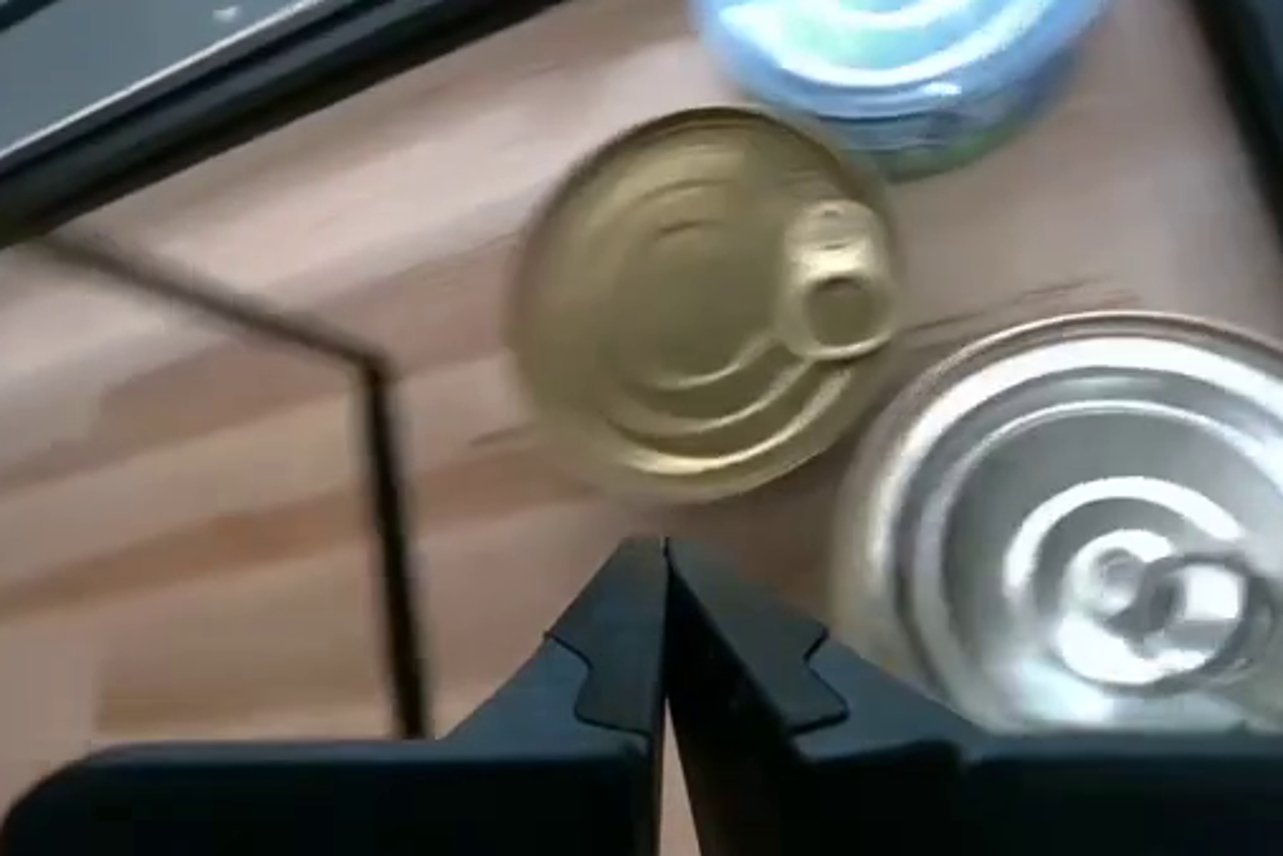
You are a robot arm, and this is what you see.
I'm about to grab the gold tin at pixel (704, 302). How wide is it?
[A] 0.08 m
[B] 0.05 m

[A] 0.08 m

Between the gold tin at pixel (704, 302) and the can at pixel (917, 56), how far is it?
[A] 0.12 m
[B] 0.04 m
[C] 0.22 m
[D] 0.07 m

[D] 0.07 m

How far off is the can at pixel (917, 56) from whoever took this picture?
[A] 0.17 m
[B] 0.10 m
[C] 0.50 m
[D] 0.29 m

[A] 0.17 m

